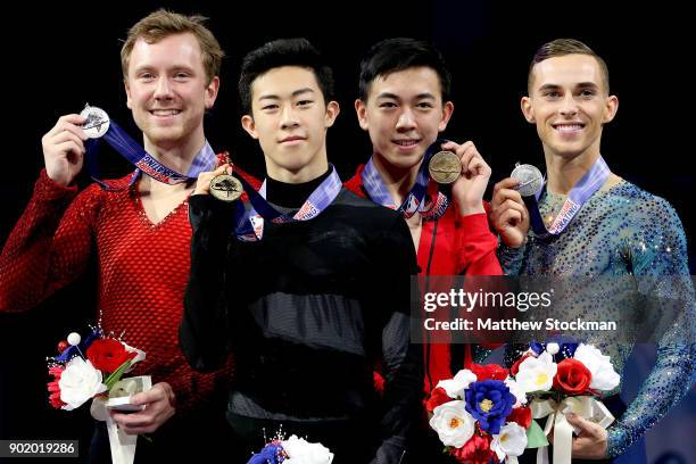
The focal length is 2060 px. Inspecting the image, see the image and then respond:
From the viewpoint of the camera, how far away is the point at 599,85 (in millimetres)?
7629

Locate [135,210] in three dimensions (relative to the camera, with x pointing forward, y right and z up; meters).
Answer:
(7.50, -0.77, 0.08)

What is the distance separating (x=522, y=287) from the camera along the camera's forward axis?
24.7 feet

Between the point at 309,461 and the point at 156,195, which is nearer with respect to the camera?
the point at 309,461

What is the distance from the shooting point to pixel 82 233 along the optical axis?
7562 mm

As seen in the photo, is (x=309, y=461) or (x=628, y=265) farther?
(x=628, y=265)

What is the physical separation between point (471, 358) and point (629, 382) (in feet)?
2.07

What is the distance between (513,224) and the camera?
7488 millimetres

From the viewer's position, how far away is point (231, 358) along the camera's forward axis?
7426mm

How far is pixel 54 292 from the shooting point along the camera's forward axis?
7.86m

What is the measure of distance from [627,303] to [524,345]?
413mm

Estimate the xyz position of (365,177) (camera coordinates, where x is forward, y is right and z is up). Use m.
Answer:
(7.61, 0.07, 0.20)

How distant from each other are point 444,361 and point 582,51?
4.25 ft

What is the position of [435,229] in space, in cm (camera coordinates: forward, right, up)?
(748, 32, 1)

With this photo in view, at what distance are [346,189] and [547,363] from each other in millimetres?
932

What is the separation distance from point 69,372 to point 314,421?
0.92 metres

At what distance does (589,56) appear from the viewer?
7676mm

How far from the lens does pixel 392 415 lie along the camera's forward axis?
6605 millimetres

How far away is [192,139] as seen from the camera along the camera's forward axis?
7562 mm

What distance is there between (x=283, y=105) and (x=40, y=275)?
1.13 metres

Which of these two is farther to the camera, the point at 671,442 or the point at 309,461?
the point at 671,442
